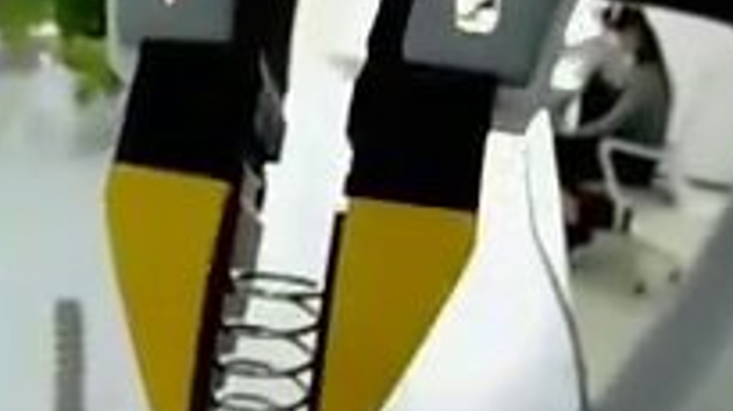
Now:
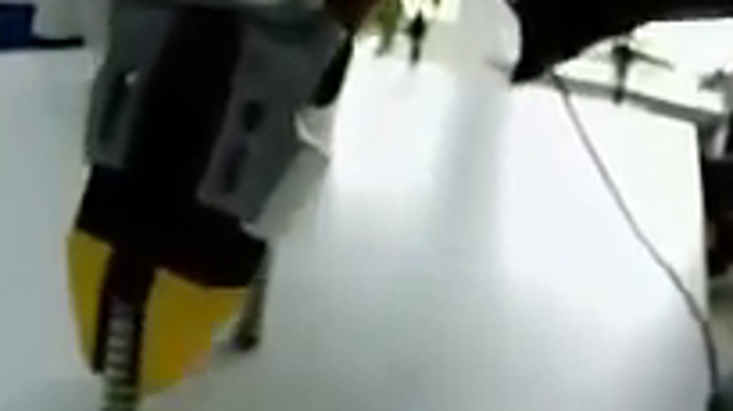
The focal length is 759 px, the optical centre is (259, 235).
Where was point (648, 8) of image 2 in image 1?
moved
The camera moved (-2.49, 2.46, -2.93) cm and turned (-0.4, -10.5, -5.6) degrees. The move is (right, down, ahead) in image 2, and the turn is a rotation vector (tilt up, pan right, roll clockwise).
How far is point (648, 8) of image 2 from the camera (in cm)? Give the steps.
In image 1: it moved, so can't triangulate
Estimated depth ~ 24.5 cm
